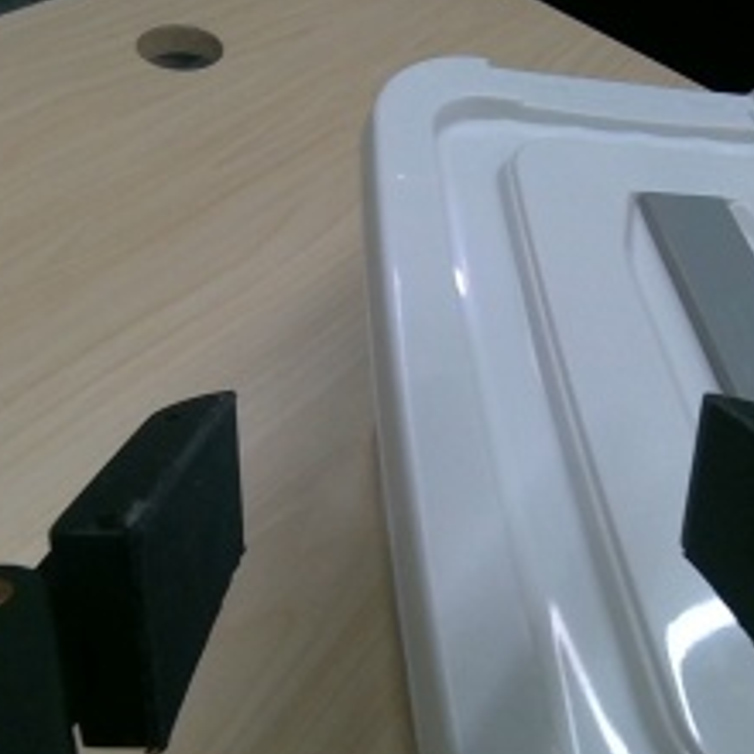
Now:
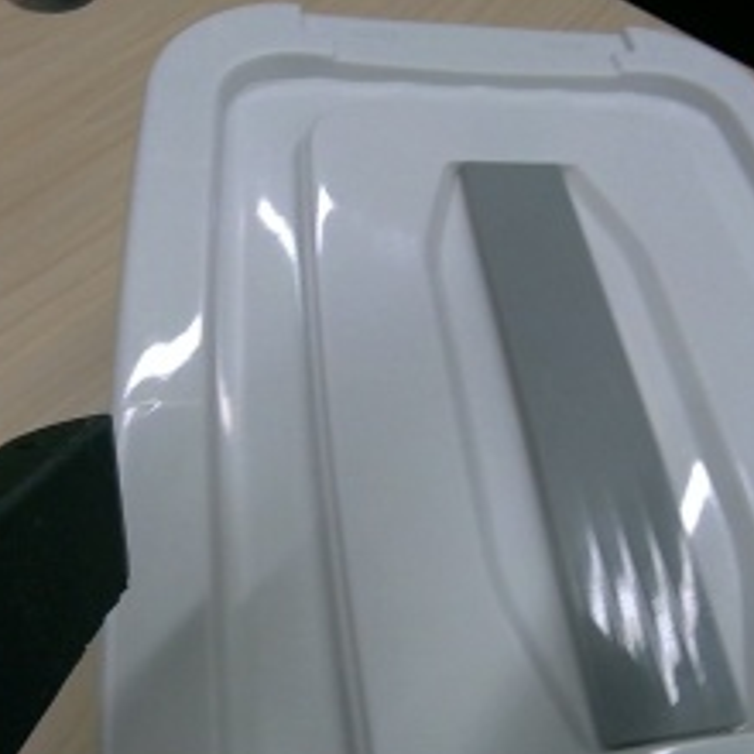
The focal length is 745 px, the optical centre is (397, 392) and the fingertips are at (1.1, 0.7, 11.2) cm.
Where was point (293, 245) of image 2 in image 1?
[509, 249]
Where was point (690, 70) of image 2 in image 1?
out of view
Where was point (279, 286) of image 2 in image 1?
[503, 277]
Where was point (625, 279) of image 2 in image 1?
out of view
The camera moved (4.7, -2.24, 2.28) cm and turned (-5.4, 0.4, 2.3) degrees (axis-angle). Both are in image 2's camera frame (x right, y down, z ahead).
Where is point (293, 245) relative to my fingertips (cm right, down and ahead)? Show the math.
Same point in image 1: (509, 249)
Lens distortion: small
With the camera's turn undone = (509, 249) rotated by (5.4, -0.4, -2.3) degrees = (499, 170)
Shift in x = 499 - 293 = 206 px
Pixels from centre = 499 - 397 = 102 px
Depth = (focal length × move right - pixels from centre × move ahead) / shift = (745 × 4.7 - 102 × 2.28) / 206 = (3501.5 - 232.56) / 206 = 3268.94 / 206 = 15.9 cm
Right of the camera = (x - centre x) × depth / focal length = (293 - 397) × 15.9 / 745 = -2.2 cm
Down from the camera = (y - centre y) × depth / focal length = (245 - 392) × 15.9 / 745 = -3.1 cm
From the fingertips = (right, down, depth) - fingertips = (-2.2, -3.1, 15.9) - (1.1, 0.7, 11.2) = (-3.3, -3.8, 4.7) cm
Between the fingers? no
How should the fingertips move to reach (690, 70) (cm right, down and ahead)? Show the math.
Same point in image 1: out of view, so can't triangulate
Depth by eye ≈ 19.9 cm
Right of the camera = (x - centre x) × depth / focal length = (690 - 397) × 19.9 / 745 = 7.8 cm
Down from the camera = (y - centre y) × depth / focal length = (70 - 392) × 19.9 / 745 = -8.6 cm
From the fingertips = (right, down, depth) - fingertips = (7.8, -8.6, 19.9) - (1.1, 0.7, 11.2) = (6.7, -9.3, 8.7) cm
Between the fingers? no
